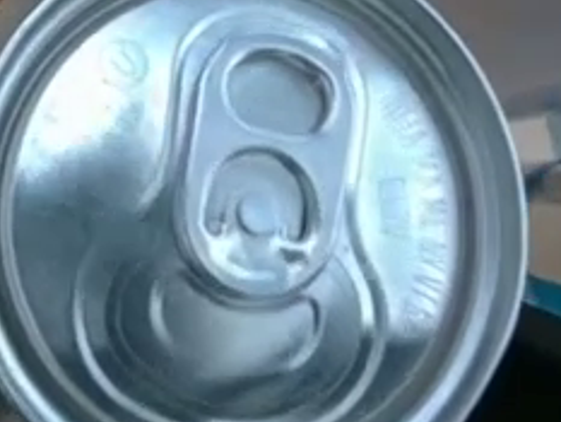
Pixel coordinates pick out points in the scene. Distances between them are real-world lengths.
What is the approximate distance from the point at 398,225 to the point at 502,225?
0.011 meters

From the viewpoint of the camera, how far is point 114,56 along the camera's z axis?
0.238 ft

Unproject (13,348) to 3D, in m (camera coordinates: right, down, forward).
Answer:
(-0.024, 0.012, 0.067)

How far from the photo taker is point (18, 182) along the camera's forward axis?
69 mm

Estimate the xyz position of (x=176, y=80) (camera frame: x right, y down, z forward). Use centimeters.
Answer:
(-1.0, -1.2, 7.4)

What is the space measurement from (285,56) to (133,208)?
0.84 inches

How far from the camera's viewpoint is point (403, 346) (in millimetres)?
81

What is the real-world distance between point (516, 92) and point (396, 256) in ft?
0.511

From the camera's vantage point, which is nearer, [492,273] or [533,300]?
[492,273]

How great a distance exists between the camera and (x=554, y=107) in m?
0.227

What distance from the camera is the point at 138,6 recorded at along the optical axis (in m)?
0.074

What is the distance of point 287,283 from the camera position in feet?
0.244

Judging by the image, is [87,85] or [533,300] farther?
[533,300]

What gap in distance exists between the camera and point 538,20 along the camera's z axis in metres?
0.203

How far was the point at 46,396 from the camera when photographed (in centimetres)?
6.8

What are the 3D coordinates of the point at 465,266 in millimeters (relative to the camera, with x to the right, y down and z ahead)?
(18, 5, 85)

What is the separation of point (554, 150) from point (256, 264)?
0.715ft

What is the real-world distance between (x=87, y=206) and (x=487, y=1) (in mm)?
166

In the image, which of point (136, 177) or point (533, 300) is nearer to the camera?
point (136, 177)

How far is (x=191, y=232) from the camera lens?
72 millimetres
